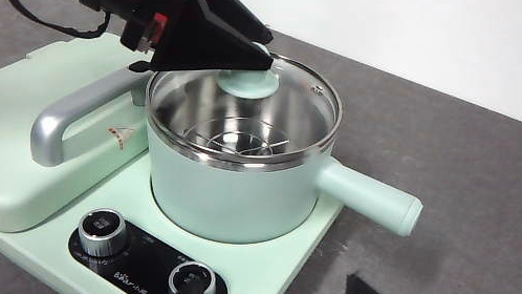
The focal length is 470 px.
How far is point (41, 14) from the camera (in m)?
0.74
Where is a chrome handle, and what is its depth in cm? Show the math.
Location: (53, 120)
Edge pixels: (31, 151), (140, 73)
Size in the image = √((140 − 31)² + (151 − 73)²) = 134 px
Real size ≈ 11.3 cm
Depth = focal length × real size / size in the image = 470 × 11.3 / 134 = 39.6 cm
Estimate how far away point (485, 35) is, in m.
0.66
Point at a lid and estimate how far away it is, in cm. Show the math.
Location: (213, 114)
Edge pixels: (156, 131), (338, 100)
Size in the image = √((338 − 156)² + (131 − 100)²) = 185 px
Real size ≈ 15.2 cm
Depth = focal length × real size / size in the image = 470 × 15.2 / 185 = 38.6 cm
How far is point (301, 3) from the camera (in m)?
0.77
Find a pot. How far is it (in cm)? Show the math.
Location: (240, 141)
Edge pixels: (279, 55), (287, 232)
Size in the image = √((287 − 279)² + (232 − 55)²) = 177 px
Real size ≈ 15.8 cm
Depth = focal length × real size / size in the image = 470 × 15.8 / 177 = 42.0 cm
